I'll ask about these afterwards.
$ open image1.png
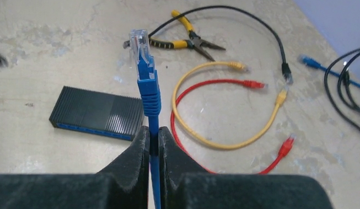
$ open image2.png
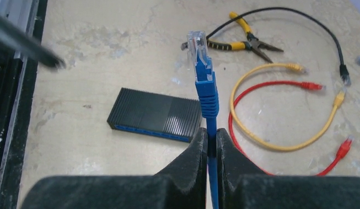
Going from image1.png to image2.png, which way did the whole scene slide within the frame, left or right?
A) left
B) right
B) right

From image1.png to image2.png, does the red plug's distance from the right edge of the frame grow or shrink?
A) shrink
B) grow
A) shrink

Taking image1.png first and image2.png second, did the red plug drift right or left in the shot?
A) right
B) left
A) right

